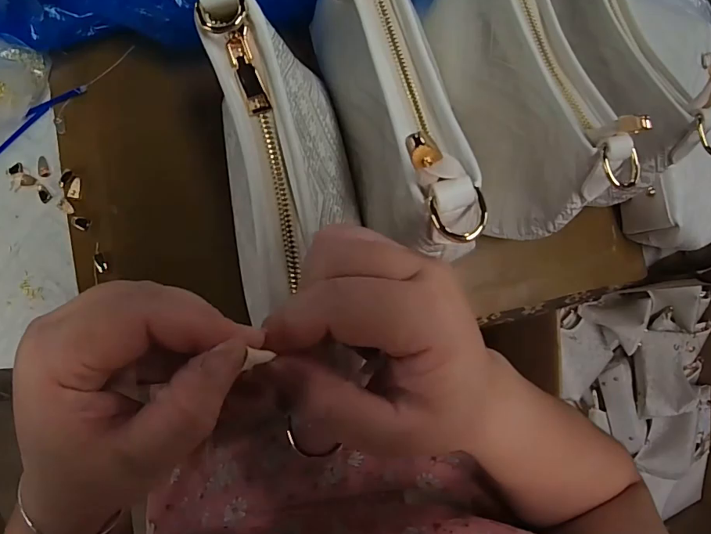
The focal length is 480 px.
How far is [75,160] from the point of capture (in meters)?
0.331

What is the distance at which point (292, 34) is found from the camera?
0.314m

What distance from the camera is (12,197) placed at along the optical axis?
32.4 cm

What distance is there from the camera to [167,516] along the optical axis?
355 mm

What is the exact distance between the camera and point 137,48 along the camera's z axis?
0.334 m

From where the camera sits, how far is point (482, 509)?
300 mm

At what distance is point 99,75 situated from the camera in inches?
13.09

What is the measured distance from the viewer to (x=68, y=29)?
0.947ft

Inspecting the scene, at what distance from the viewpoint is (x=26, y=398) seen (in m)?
0.122
